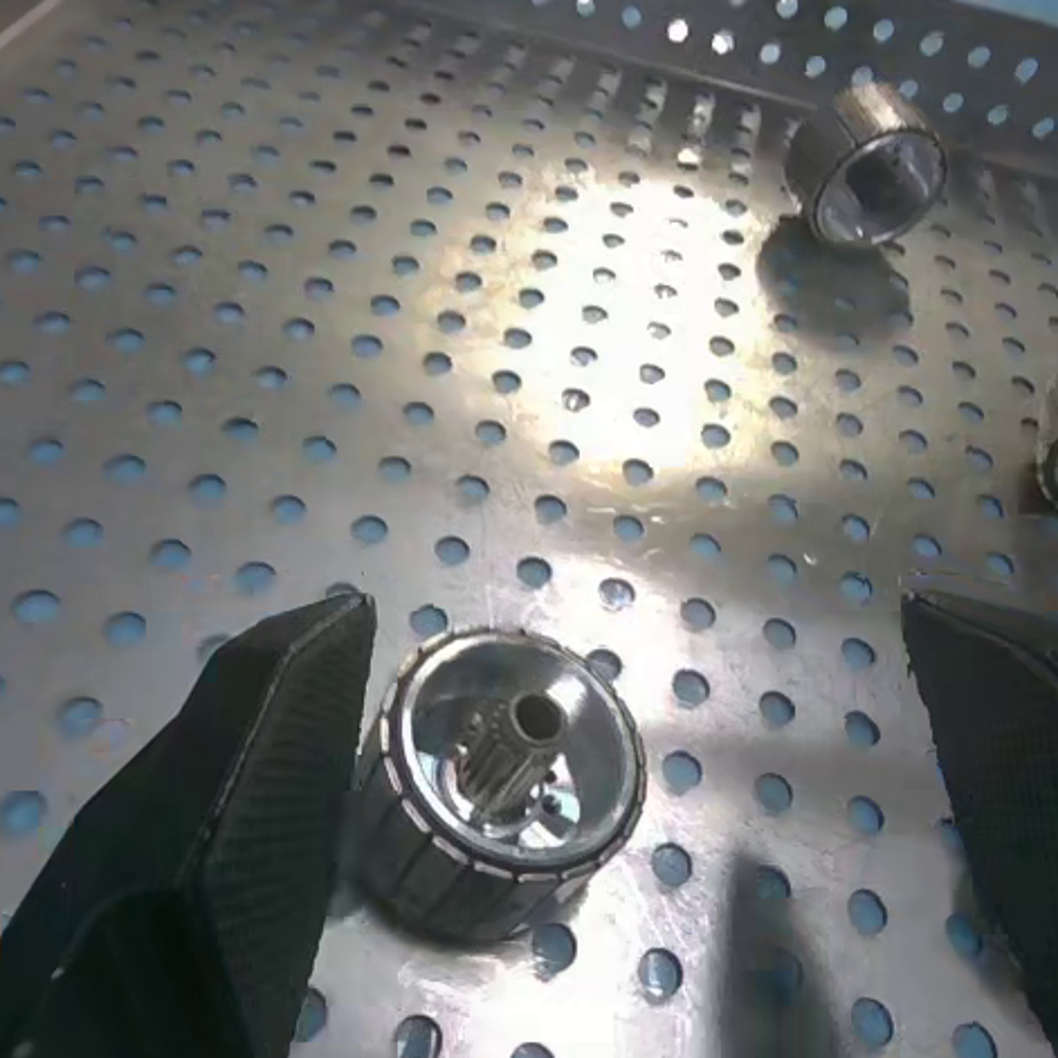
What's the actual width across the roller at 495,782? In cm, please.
It measures about 4.2cm.
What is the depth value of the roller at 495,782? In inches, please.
It's about 4.2in away.
